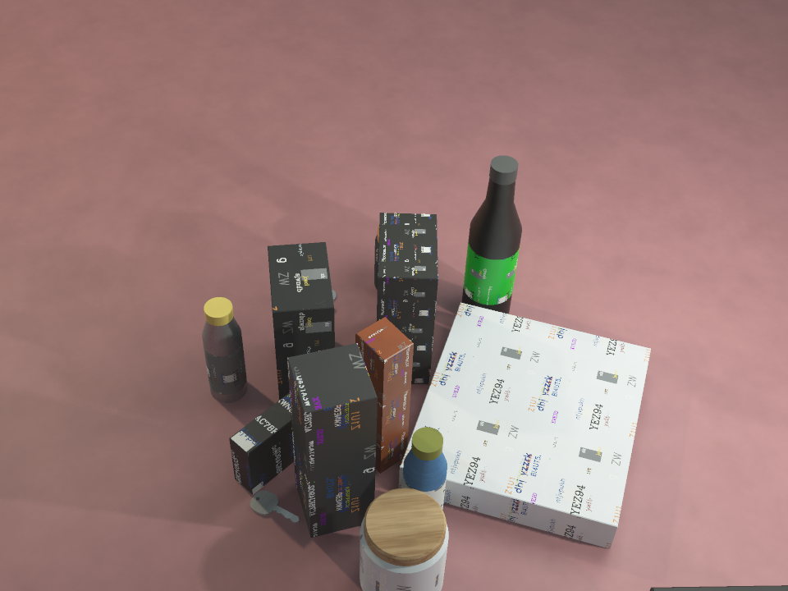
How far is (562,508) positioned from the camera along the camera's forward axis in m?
1.069

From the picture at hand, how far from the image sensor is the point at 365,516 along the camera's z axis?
985 mm

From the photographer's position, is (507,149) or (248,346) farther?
(507,149)

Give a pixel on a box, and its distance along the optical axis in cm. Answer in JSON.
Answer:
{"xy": [410, 282], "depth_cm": 110.9}

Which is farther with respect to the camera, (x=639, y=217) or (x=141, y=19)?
(x=141, y=19)

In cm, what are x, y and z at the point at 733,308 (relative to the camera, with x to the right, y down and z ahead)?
(42.6, 1.6, 133.1)

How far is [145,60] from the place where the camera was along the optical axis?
1.668 m

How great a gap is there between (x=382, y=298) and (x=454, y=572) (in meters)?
0.291

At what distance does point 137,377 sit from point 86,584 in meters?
0.263

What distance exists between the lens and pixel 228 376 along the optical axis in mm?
1171

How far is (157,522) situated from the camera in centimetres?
109.5

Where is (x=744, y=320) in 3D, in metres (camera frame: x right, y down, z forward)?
(0.435, 0.031, 1.316)

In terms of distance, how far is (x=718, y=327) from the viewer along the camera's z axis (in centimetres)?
130.7

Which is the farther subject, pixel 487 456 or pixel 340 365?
pixel 487 456

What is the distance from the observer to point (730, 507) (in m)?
1.127

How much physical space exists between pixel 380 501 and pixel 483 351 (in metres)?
0.276

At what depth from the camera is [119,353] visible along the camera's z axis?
1.251 metres

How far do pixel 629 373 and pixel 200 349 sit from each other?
1.637ft
